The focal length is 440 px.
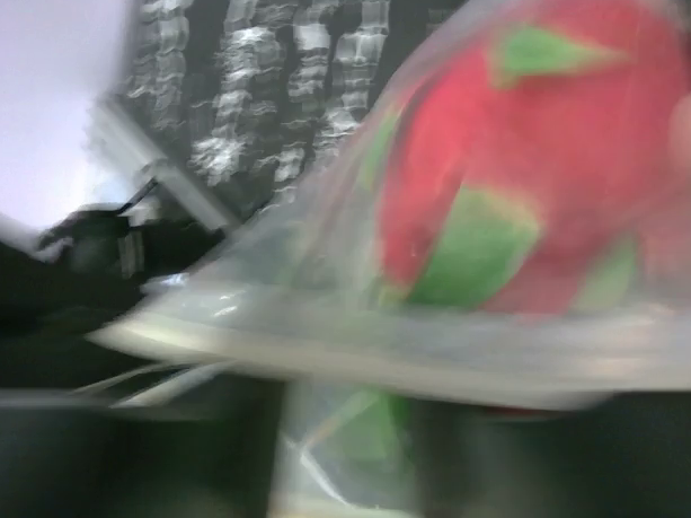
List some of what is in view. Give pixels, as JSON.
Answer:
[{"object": "zipper", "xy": [410, 353]}]

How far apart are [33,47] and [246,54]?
32.5 cm

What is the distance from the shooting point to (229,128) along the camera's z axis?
0.449 m

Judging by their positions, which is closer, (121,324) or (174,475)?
(174,475)

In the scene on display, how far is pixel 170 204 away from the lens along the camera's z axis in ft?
1.743

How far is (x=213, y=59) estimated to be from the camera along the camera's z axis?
452mm

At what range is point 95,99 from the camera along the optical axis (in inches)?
24.77

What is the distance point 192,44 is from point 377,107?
0.265 metres

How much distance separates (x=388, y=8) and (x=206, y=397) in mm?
313

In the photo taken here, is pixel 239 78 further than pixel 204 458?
Yes

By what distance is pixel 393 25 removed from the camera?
312 mm

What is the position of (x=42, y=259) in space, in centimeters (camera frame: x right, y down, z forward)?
(-6.6, 0.0, 9.6)

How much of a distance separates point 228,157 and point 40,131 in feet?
1.128

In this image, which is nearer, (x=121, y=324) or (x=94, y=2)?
(x=121, y=324)

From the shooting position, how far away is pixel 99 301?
10.2 centimetres

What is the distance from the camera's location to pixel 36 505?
44 mm

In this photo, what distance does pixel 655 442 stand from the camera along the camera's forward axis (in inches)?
1.57

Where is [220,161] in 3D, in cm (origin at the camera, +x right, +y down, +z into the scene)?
(-13.2, -10.2, 46.7)
